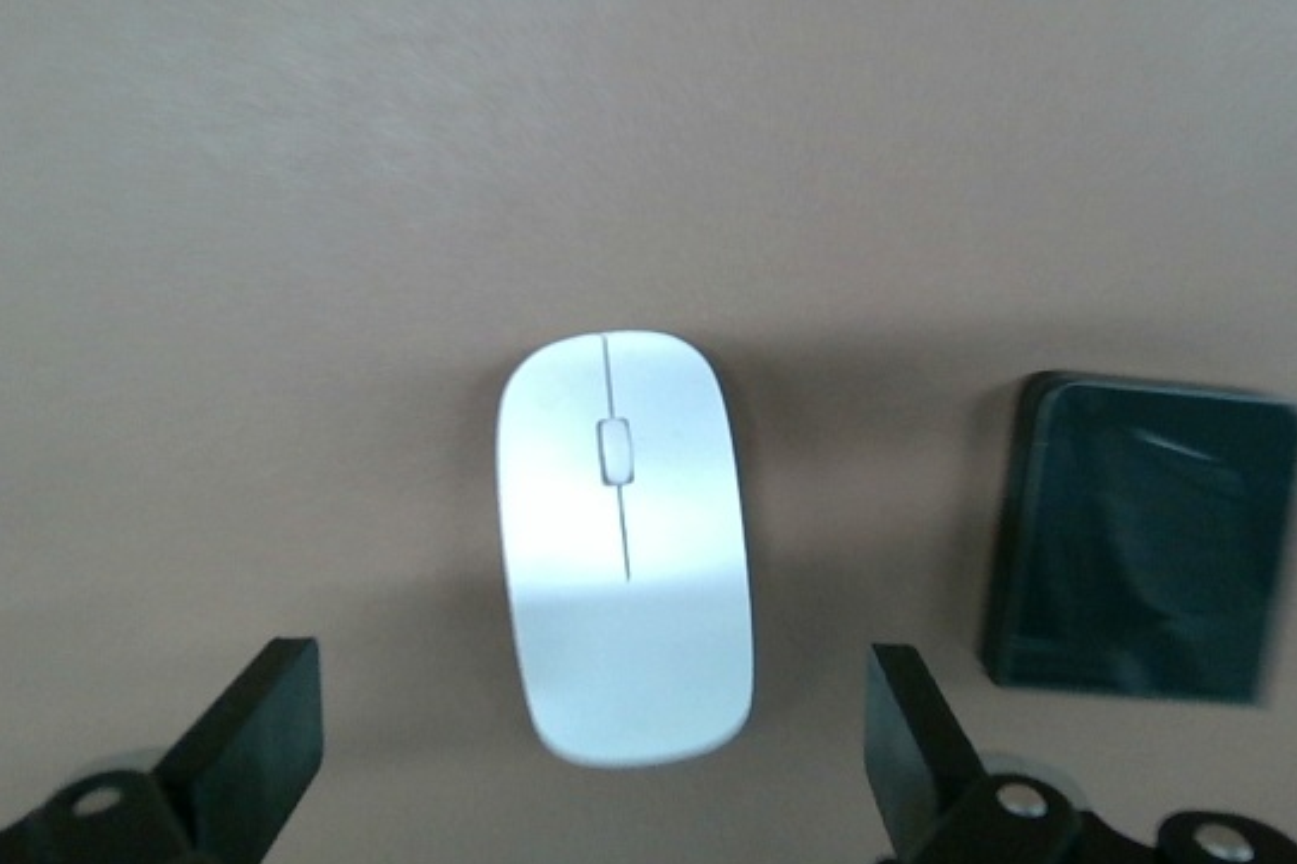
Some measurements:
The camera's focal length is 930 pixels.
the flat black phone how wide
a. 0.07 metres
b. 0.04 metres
a.

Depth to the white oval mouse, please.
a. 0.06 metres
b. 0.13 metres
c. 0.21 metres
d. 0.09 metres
c.

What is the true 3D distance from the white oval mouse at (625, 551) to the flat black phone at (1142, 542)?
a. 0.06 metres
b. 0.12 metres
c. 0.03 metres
b.

